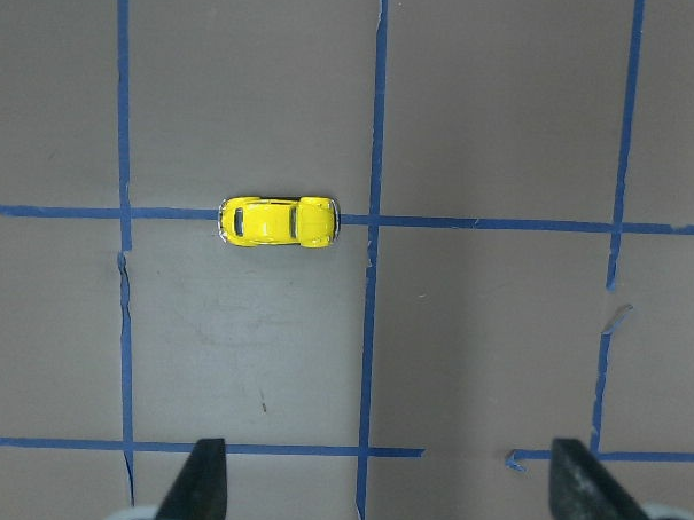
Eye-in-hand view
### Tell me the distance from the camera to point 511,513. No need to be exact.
564 millimeters, roughly.

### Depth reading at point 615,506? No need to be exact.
About 111 millimeters.

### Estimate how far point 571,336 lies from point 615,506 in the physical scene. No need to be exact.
Roughly 465 millimeters in a straight line.

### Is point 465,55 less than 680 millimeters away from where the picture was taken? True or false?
true

